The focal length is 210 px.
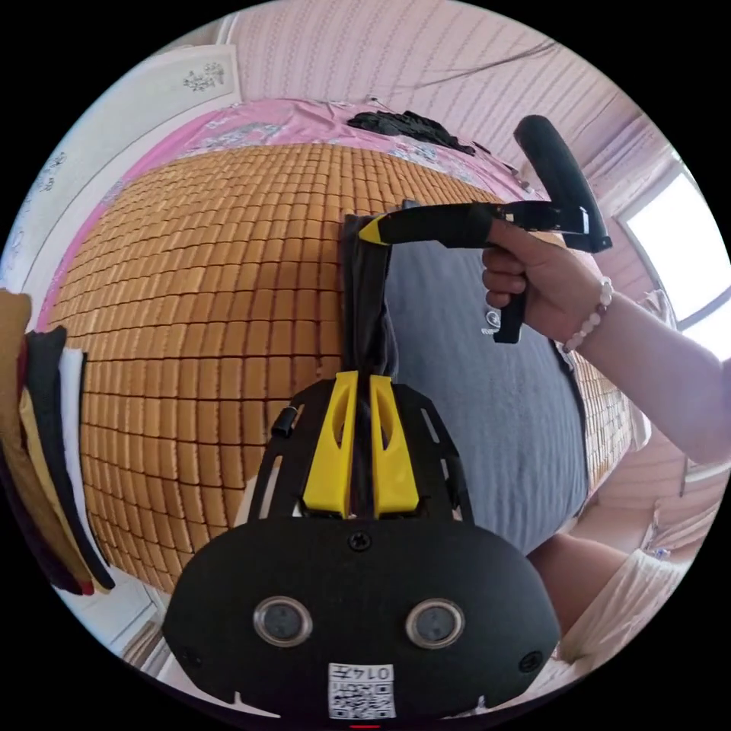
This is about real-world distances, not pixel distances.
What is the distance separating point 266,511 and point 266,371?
6.78 inches

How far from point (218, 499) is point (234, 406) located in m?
0.101

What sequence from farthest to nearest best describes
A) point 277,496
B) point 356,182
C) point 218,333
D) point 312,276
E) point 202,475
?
point 356,182
point 312,276
point 218,333
point 202,475
point 277,496

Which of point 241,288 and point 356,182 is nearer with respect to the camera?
point 241,288

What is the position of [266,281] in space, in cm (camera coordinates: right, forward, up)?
(-12.6, 23.6, 11.4)

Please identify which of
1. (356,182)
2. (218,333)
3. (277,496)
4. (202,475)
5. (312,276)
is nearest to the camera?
(277,496)

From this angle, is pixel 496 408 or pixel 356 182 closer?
pixel 496 408

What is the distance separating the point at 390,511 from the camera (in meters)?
0.060

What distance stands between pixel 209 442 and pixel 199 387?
0.193ft

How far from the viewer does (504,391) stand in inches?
10.84

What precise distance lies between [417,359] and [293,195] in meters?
0.357

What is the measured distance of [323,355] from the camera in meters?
0.226

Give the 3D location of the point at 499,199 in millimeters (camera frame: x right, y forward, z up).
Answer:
(484, 536, 634)

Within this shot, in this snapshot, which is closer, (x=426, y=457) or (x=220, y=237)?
(x=426, y=457)

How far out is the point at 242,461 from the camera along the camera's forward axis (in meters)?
0.180

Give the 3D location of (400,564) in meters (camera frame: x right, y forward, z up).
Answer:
(0.008, 0.040, -0.047)

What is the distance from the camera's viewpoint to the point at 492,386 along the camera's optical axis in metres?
0.271

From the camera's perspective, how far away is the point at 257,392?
199 millimetres

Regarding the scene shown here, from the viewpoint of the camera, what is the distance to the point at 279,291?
236 mm

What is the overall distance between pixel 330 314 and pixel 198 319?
6.46 inches

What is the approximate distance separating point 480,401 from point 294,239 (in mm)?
341

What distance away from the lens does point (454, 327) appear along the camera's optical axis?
0.920ft

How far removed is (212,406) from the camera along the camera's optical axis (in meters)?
0.185
